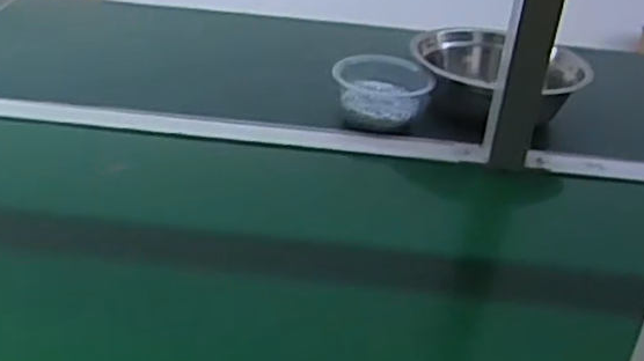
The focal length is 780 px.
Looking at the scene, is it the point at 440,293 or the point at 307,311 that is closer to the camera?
the point at 440,293

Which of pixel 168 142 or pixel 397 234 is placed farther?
pixel 168 142

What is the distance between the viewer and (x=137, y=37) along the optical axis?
1.197m

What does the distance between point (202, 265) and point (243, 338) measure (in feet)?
0.378

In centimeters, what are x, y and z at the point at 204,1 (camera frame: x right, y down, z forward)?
(-35.4, -53.8, 232.8)

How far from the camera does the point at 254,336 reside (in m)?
1.067

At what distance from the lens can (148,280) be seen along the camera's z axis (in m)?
1.119

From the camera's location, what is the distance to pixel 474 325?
0.890 meters

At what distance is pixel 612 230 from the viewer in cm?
73.2

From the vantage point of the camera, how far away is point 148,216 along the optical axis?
3.640ft

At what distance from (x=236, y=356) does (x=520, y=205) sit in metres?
0.463

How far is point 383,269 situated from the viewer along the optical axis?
957 mm

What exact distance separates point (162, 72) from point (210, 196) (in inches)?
10.39

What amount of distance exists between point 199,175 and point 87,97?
288 millimetres

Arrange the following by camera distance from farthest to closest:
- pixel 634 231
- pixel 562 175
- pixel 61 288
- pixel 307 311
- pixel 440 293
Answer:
1. pixel 61 288
2. pixel 307 311
3. pixel 440 293
4. pixel 562 175
5. pixel 634 231

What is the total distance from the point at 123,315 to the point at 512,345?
56.6 cm

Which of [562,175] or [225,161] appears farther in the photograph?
[225,161]

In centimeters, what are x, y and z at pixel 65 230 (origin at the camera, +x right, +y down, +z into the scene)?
(-37.6, 7.4, 113.9)

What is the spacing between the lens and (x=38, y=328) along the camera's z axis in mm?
1153

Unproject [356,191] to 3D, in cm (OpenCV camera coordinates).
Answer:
(4.1, 1.3, 95.2)

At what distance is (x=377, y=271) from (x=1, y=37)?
0.666m

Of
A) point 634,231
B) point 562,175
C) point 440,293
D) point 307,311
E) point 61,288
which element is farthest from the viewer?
point 61,288

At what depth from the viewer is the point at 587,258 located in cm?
76.2
